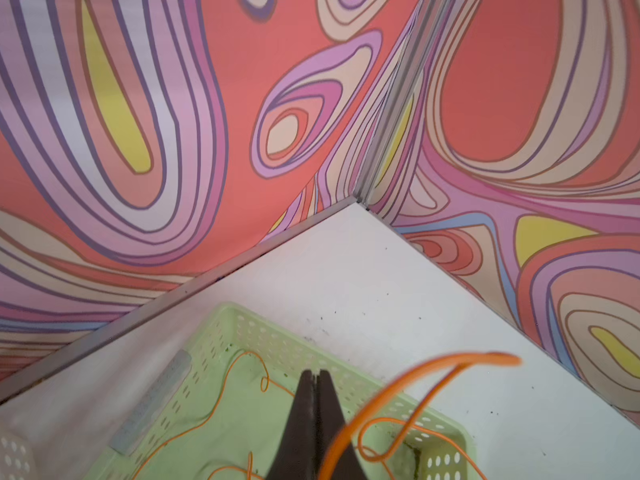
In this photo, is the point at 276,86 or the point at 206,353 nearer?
the point at 206,353

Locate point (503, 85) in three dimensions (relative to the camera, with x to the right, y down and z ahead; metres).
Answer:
(0.282, -0.223, 0.418)

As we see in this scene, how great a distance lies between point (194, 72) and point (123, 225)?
0.577ft

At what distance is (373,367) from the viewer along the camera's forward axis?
0.382 m

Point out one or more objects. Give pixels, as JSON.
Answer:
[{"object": "orange cable", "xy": [423, 370]}]

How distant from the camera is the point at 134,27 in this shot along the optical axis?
21.2 cm

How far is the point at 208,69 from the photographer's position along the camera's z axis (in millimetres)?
271

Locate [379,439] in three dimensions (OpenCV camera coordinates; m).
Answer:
(0.070, 0.221, 0.324)

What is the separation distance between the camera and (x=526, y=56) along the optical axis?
0.387 meters

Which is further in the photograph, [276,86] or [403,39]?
[403,39]

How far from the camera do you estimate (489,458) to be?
13.52 inches

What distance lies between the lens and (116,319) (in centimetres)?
36.3

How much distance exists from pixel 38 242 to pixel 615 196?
2.279 ft

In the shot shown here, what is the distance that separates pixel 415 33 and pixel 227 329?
1.715ft

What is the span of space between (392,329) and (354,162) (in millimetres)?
338

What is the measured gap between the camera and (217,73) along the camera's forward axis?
0.919 feet

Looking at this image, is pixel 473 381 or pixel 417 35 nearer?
pixel 473 381

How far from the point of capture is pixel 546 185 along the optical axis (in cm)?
42.8
